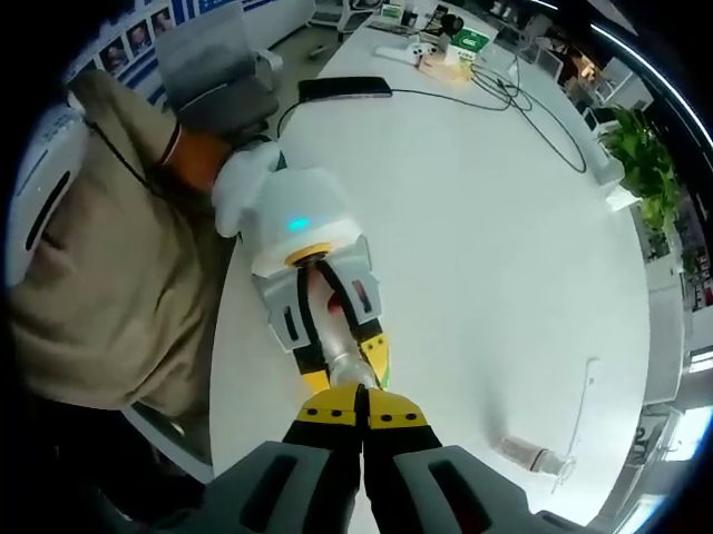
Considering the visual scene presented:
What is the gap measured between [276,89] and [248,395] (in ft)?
3.761

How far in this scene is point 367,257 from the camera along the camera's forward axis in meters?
0.184

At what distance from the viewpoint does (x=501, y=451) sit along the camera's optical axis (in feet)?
0.631

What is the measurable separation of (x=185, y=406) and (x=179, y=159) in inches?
13.03

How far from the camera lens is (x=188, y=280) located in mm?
216

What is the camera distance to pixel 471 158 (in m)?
0.315

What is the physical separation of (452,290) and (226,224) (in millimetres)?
228

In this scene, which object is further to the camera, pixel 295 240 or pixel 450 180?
pixel 450 180

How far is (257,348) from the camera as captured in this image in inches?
8.14

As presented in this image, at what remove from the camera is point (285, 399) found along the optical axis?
19.8 cm

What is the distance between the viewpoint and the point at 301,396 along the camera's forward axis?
0.661ft

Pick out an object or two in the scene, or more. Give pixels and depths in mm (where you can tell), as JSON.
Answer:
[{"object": "broad white worktop", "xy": [490, 256], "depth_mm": 272}, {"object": "potted plant", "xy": [644, 167]}]

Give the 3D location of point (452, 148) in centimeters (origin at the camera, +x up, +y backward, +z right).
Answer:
(19.7, -31.5, 13.5)

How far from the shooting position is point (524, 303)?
0.264 meters

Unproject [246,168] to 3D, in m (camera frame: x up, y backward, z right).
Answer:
(0.059, -0.110, -0.067)

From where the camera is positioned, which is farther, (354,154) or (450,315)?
(354,154)

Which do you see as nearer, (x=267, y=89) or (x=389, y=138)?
(x=389, y=138)

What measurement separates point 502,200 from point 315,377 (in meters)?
0.339
